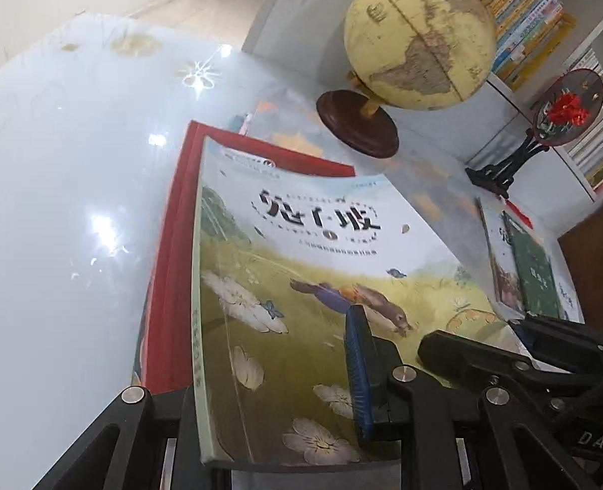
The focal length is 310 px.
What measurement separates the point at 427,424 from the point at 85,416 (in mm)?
179

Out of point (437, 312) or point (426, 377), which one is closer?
point (426, 377)

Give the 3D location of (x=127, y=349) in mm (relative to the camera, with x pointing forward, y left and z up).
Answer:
(161, 107, -64)

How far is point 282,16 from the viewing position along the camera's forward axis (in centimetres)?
36.9

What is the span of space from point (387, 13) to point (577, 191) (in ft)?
2.444

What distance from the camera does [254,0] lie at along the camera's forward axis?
2804 millimetres

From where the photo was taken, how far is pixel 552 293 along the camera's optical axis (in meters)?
0.439

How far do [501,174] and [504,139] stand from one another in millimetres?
77

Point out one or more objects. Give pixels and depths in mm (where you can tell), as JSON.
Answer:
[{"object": "rabbit-cover book", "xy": [299, 282]}, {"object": "red book", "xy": [168, 252], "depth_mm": 171}, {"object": "table", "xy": [43, 202]}]

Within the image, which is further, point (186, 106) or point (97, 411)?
point (186, 106)

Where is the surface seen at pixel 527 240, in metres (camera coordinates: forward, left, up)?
(0.489, -0.444, 0.006)

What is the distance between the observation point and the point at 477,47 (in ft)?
0.756

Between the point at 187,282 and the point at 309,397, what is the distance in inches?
4.28

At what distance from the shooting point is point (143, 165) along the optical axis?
0.235 metres

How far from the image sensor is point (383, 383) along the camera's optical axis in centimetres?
7.7

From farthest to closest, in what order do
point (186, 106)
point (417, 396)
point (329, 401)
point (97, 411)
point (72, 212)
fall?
point (186, 106), point (72, 212), point (97, 411), point (329, 401), point (417, 396)

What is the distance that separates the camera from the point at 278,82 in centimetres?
40.3

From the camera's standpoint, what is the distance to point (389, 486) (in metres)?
0.172
